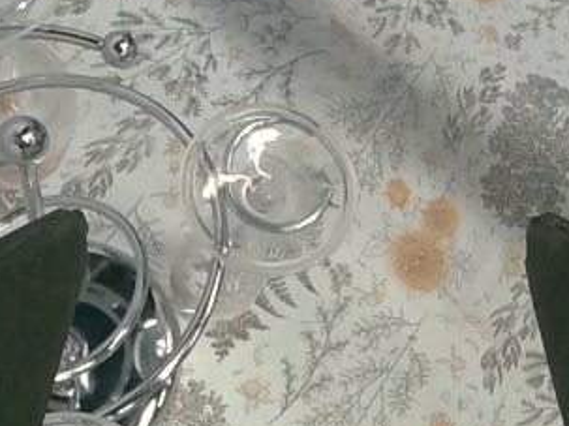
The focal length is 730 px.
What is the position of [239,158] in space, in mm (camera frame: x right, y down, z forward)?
(-17, -22, 288)

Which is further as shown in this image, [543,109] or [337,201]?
[543,109]

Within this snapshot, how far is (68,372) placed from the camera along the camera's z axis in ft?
1.489

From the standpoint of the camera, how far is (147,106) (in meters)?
0.307

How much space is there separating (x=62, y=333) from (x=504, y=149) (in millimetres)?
516

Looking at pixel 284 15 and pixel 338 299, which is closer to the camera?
pixel 338 299

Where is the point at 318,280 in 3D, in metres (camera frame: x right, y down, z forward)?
(0.025, 0.047, 0.532)

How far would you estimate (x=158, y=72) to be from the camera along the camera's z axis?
55.6 cm

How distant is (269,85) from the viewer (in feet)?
1.879

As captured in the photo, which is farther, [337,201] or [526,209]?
[526,209]

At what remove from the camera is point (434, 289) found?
1.800 ft

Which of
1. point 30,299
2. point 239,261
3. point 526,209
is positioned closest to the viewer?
point 30,299

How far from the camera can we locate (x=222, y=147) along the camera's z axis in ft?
0.939

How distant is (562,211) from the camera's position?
59.5cm

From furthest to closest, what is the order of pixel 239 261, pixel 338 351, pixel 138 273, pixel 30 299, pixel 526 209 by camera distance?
pixel 526 209, pixel 338 351, pixel 138 273, pixel 239 261, pixel 30 299

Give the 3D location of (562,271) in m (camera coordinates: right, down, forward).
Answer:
(0.049, 0.010, 0.129)

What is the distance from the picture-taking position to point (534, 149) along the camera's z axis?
0.608 metres

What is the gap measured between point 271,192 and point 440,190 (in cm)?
31.6

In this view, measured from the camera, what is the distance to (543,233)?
140 millimetres

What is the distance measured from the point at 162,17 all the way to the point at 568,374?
50.2 centimetres

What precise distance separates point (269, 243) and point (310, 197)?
0.024 m

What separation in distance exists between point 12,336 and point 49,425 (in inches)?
5.29
